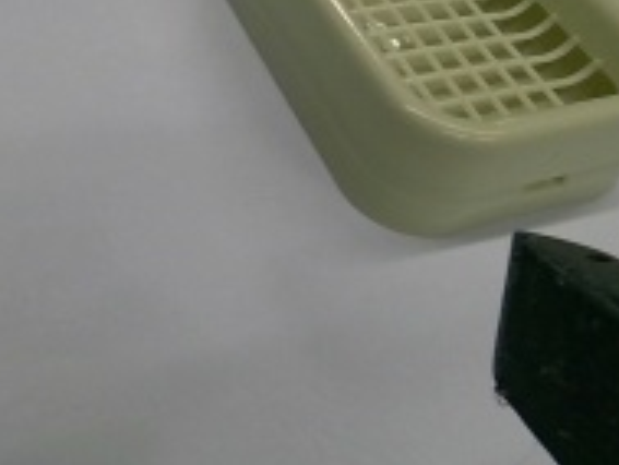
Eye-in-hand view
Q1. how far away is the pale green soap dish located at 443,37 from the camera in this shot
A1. 0.209 m

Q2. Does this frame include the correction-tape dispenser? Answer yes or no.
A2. no

